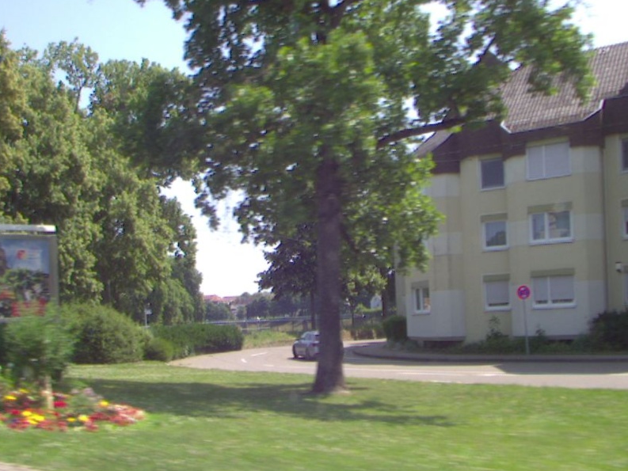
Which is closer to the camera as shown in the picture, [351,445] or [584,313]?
[351,445]

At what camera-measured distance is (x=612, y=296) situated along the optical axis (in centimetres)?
3398

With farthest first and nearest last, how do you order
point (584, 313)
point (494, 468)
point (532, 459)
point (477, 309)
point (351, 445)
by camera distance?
point (477, 309) > point (584, 313) > point (351, 445) > point (532, 459) > point (494, 468)

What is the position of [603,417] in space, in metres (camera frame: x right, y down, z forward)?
(4.66, 2.84, 12.63)

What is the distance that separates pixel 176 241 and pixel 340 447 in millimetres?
44067

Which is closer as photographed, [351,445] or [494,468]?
[494,468]

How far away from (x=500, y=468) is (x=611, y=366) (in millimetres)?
22281

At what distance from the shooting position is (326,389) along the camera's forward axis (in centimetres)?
1625

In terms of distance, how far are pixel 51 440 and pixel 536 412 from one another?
28.6ft

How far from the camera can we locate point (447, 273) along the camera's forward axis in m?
38.1

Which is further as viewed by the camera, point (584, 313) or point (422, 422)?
point (584, 313)

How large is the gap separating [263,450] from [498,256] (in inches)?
1187

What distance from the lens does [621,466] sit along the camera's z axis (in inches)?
300

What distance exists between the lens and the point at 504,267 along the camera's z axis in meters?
36.4

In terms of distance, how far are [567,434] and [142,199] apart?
32871mm

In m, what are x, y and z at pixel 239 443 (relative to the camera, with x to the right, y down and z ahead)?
(-0.81, 2.18, 8.25)

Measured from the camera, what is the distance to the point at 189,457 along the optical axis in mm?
6965

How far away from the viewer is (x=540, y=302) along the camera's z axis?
34675 mm

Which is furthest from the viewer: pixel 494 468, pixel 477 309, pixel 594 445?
pixel 477 309

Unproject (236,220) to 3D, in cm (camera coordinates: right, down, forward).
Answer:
(-204, -36, 2032)

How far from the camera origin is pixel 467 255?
3778cm

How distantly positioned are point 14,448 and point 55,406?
263 centimetres

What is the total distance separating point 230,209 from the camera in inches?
740
